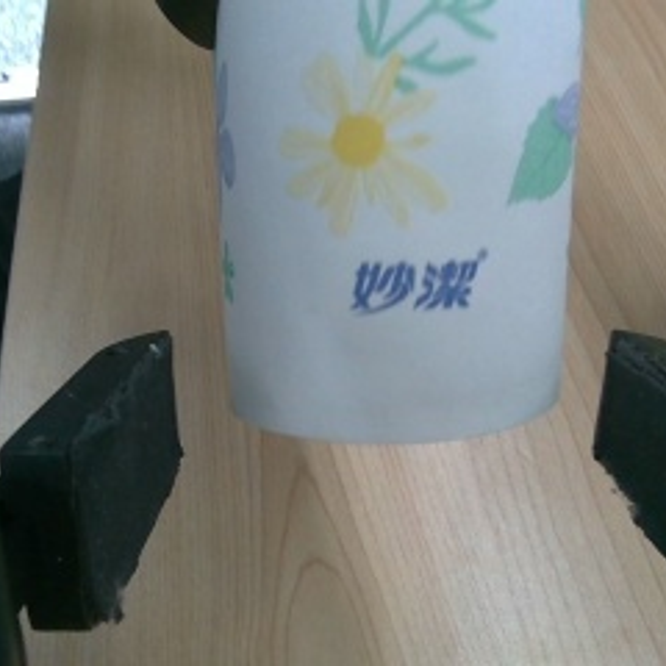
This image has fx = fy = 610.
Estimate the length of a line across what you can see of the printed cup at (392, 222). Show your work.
Real size ≈ 5.9 cm
Edges: (220, 222), (570, 222)
Size in the image = 570 - 220 = 350 px
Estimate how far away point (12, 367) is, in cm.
21.1
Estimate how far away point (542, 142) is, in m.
0.093
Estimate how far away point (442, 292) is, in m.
0.094
